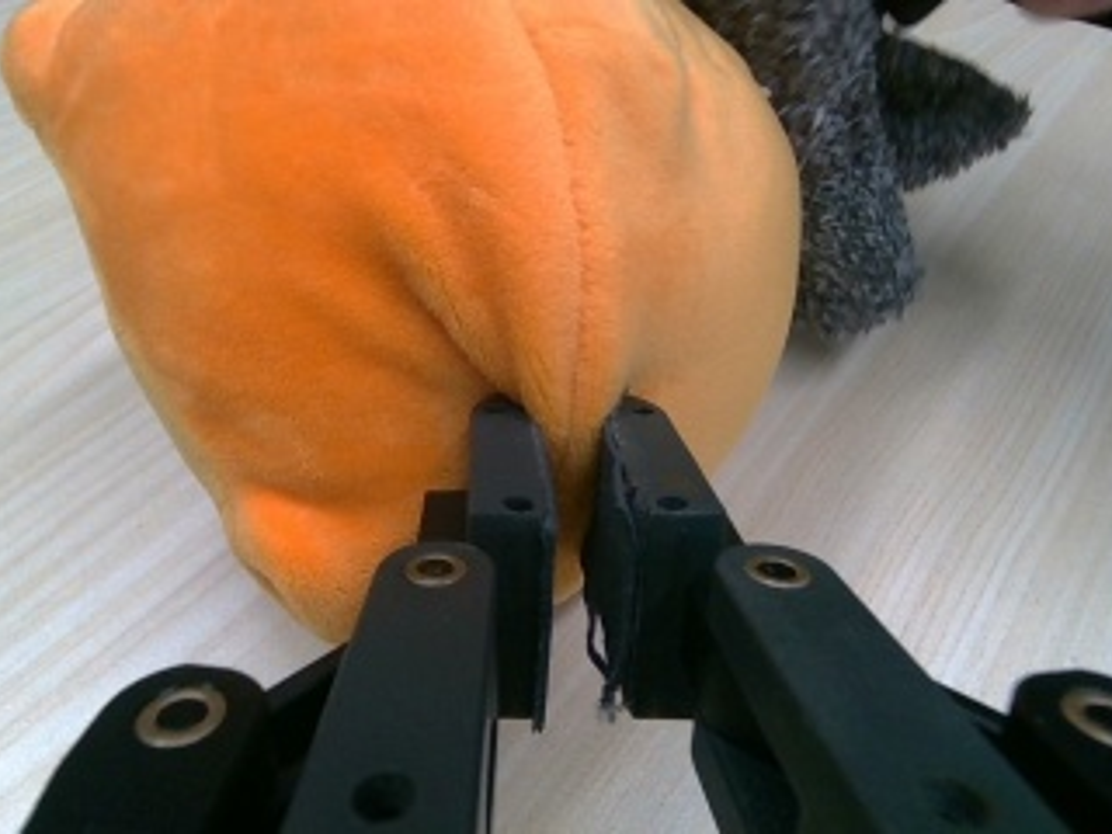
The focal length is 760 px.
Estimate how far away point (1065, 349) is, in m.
0.211
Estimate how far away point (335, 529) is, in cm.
9.9
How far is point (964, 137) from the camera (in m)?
0.184
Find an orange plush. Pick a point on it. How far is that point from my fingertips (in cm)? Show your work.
Where the fingertips would meet: pixel (561, 467), depth ≈ 11.4 cm
Orange plush: pixel (432, 203), depth ≈ 8.2 cm
Ahead = object depth - fingertip depth = 8.2 - 11.4 = -3.2 cm
Right of the fingertips ≈ -1.7 cm
Down from the fingertips ≈ -3.1 cm
Straight-line distance = √(ahead² + right² + down²) = √((-3.2)² + (-1.7)² + (-3.1)²) = 4.8 cm
